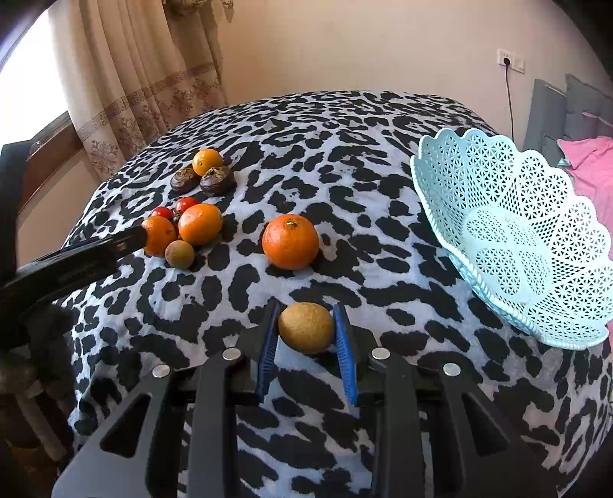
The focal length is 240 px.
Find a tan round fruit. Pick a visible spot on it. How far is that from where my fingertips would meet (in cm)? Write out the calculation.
Where the fingertips would meet: at (305, 316), depth: about 12.9 cm
Tan round fruit: at (305, 324), depth: about 10.5 cm
Ahead = object depth - fingertip depth = 10.5 - 12.9 = -2.4 cm
Right of the fingertips: about 0.0 cm
Down from the fingertips: about -0.3 cm
Straight-line distance = sqrt(ahead^2 + right^2 + down^2) = sqrt((-2.4)^2 + 0.0^2 + (-0.3)^2) = 2.4 cm
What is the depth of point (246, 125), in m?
0.367
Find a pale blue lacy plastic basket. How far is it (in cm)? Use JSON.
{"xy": [473, 199], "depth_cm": 17.8}
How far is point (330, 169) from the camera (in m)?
0.238
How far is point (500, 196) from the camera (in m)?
0.172
